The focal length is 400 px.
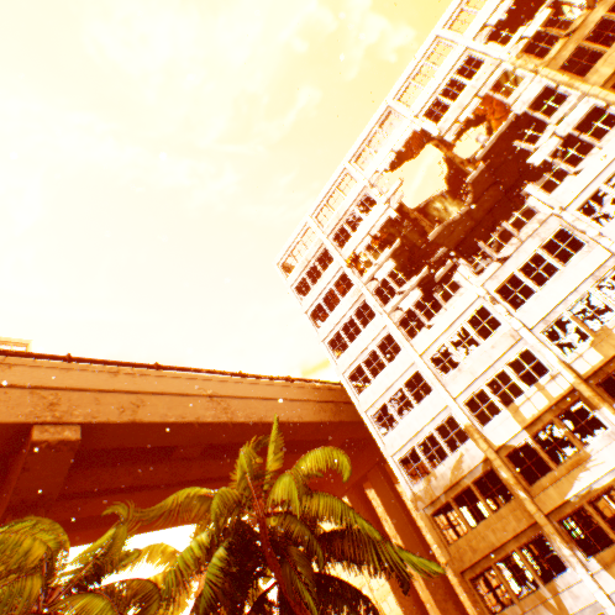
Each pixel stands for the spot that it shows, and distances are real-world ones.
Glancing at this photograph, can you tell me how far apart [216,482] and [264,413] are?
252 inches

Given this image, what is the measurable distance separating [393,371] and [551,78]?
17.2m

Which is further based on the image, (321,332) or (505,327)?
(321,332)

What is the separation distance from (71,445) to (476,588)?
60.8ft

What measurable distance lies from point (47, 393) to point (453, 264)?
66.4ft

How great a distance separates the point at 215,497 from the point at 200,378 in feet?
37.7

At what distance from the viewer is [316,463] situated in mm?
13062

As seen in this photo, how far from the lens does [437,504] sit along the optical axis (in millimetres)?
19496

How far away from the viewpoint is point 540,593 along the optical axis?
15.7 meters

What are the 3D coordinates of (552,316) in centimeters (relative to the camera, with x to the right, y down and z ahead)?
(1110, 42, 1732)

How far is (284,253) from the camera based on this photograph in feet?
108

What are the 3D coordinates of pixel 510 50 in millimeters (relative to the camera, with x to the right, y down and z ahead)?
(11379, -14365, 21463)

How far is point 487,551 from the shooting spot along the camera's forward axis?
56.8 feet

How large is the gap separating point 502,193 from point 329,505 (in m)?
22.0

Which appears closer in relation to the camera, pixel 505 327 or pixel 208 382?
pixel 505 327

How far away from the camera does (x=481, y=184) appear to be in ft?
74.5

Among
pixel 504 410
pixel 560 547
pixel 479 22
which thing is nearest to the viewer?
pixel 560 547

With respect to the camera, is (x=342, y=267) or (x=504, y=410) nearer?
(x=504, y=410)

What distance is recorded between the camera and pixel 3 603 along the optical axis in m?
7.50

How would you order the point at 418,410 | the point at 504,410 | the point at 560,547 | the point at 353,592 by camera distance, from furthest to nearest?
1. the point at 418,410
2. the point at 504,410
3. the point at 560,547
4. the point at 353,592

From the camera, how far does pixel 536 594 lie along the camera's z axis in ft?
51.8

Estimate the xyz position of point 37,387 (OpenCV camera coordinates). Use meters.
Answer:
(-10.85, 3.22, 16.54)

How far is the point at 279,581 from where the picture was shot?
36.6 ft
